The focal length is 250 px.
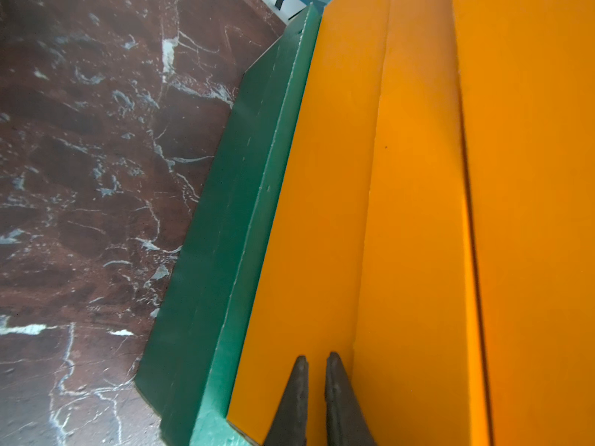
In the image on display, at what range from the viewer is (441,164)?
0.292ft

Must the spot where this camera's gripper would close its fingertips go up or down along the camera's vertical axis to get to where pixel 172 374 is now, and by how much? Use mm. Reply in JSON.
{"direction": "down", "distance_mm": 40}

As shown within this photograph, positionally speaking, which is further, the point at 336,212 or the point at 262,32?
the point at 262,32

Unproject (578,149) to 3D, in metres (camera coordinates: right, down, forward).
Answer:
(0.075, -0.018, 0.060)

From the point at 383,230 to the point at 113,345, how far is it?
0.225 metres

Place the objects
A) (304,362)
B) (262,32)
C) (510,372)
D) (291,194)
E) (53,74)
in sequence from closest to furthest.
(510,372) < (304,362) < (291,194) < (53,74) < (262,32)

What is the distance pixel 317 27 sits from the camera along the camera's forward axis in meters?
0.231

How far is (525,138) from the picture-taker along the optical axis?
7.0 cm

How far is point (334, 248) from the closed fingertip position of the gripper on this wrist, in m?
0.047

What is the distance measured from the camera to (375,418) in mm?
80

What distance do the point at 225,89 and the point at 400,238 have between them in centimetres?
28.6

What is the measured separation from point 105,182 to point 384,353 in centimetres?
23.8

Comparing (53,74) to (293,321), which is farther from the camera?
(53,74)

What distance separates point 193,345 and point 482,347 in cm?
15.2

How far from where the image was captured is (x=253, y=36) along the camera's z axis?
340 millimetres

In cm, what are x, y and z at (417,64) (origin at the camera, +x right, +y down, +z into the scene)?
(5.7, -7.0, 11.3)

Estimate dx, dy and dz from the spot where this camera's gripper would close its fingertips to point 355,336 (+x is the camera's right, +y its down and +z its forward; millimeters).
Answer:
(15, -9, 1)

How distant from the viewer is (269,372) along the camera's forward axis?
12.3 centimetres

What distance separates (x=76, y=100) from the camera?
8.25 inches

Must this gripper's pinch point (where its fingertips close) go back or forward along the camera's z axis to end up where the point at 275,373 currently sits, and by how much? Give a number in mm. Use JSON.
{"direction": "forward", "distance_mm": 25}

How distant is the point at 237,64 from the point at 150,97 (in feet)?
0.402

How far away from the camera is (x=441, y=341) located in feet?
0.239

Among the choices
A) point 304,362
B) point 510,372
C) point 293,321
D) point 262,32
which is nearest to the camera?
point 510,372

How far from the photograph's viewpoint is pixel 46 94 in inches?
7.84

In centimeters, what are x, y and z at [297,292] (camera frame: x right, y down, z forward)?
(0.1, 3.3, 12.9)

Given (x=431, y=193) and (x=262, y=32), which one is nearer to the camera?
(x=431, y=193)

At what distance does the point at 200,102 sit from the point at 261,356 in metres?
0.253
